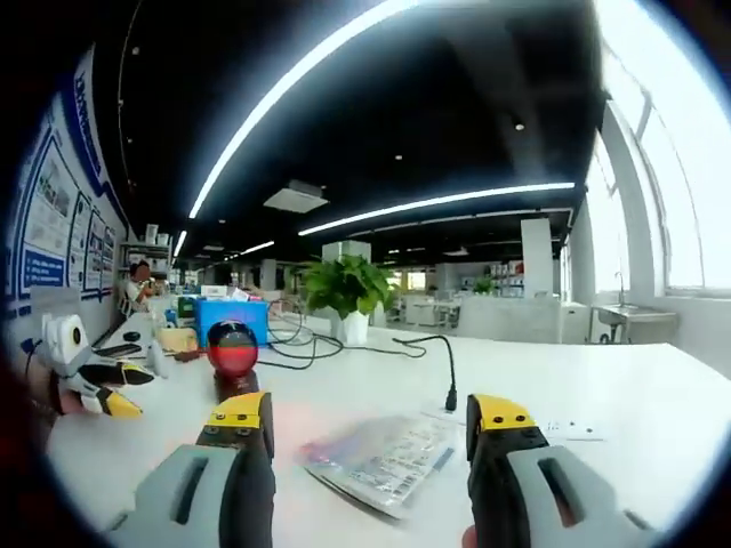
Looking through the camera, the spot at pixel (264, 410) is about 0.087 m away.
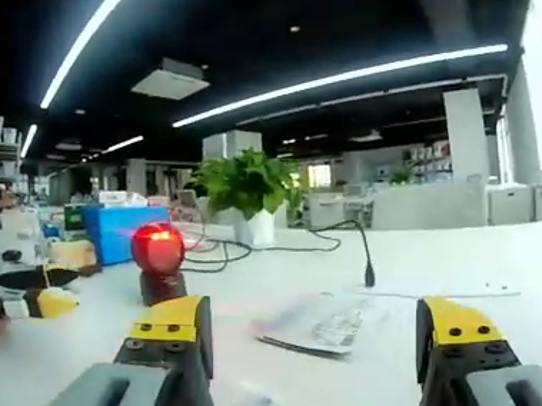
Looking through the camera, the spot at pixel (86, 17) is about 2.418 m away.
